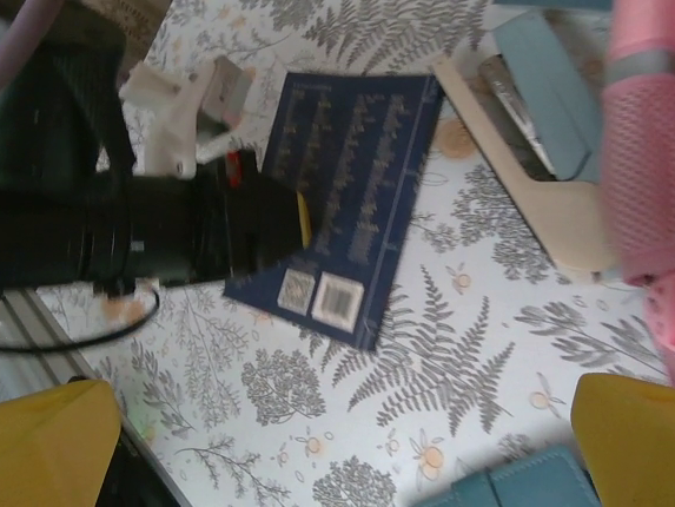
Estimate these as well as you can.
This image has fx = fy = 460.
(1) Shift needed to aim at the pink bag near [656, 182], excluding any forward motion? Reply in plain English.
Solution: 4.9 in to the right and 0.4 in up in the gripper's frame.
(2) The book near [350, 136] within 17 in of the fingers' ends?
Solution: yes
